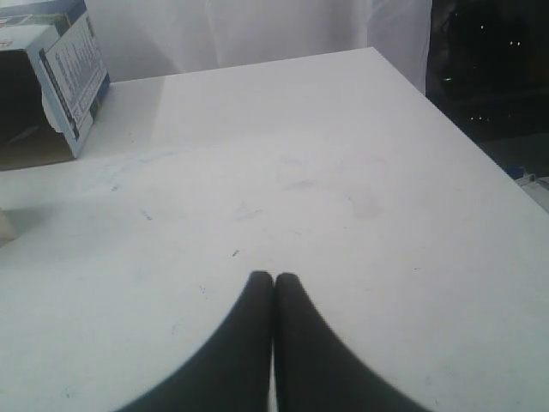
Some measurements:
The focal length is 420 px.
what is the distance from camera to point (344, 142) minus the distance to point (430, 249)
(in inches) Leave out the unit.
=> 5.5
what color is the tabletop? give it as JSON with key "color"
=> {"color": "white"}
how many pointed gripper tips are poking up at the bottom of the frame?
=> There are two gripper tips.
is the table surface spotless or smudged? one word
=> Smudged
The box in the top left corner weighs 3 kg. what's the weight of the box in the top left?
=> The box weighs 3 kg.
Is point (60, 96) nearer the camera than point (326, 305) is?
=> No
